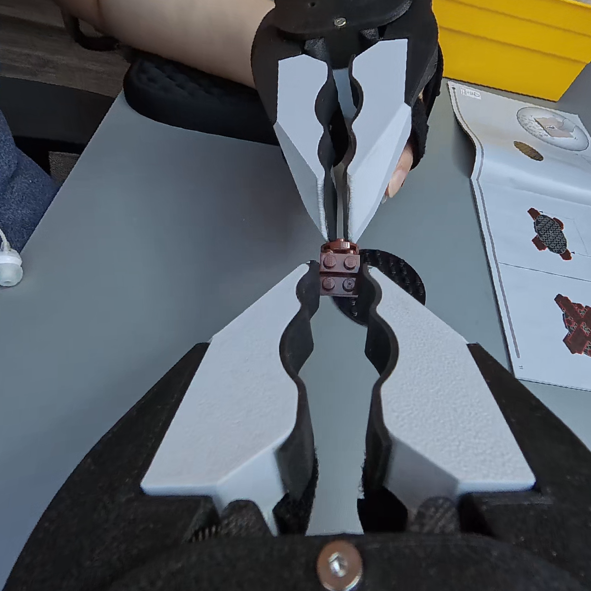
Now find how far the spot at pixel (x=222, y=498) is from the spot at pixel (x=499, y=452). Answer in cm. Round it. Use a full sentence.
The vector from the spot at pixel (x=499, y=452) to the spot at pixel (x=222, y=498) has a length of 5 cm.
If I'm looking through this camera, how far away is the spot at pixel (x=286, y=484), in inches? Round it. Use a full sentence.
Seen from the camera, the spot at pixel (x=286, y=484) lies at a depth of 3 in.
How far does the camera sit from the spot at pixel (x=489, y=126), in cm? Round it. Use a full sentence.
The depth of the spot at pixel (x=489, y=126) is 39 cm.
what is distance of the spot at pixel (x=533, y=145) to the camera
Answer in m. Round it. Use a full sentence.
The camera is separated from the spot at pixel (x=533, y=145) by 0.37 m.
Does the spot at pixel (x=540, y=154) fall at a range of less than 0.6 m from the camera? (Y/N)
Y
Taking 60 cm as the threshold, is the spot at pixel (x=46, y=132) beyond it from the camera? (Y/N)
N
